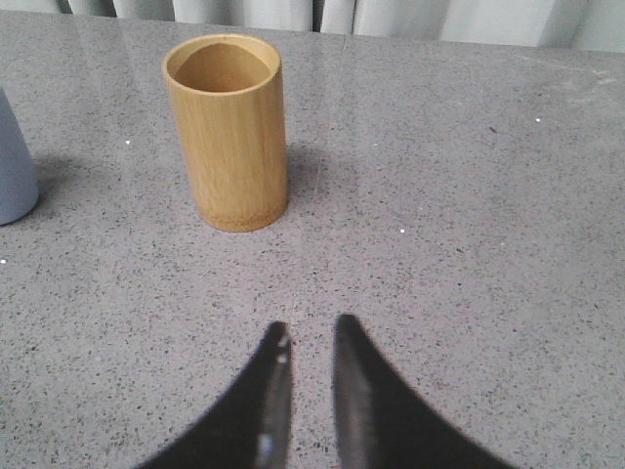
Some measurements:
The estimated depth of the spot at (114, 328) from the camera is 13.0 in.
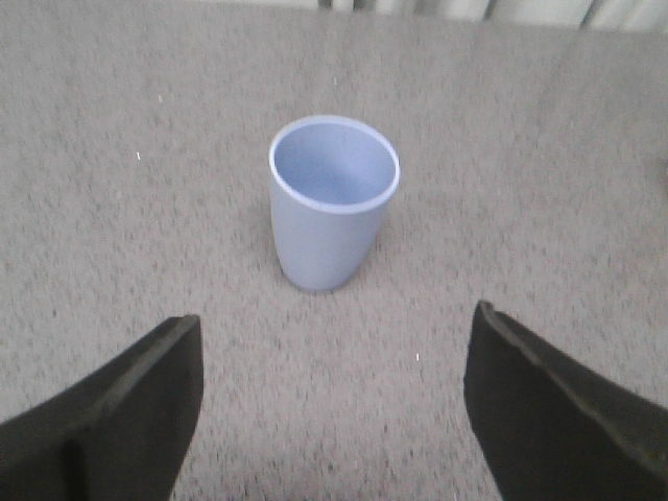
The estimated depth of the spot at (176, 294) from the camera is 13.9 in.
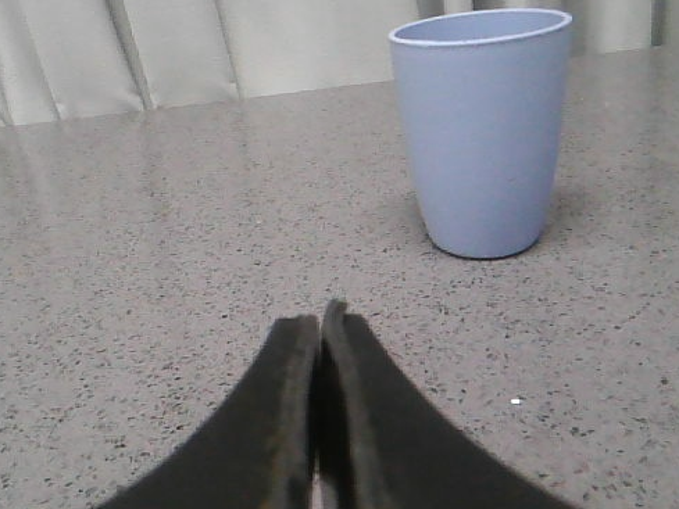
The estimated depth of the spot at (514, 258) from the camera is 12.8 in.
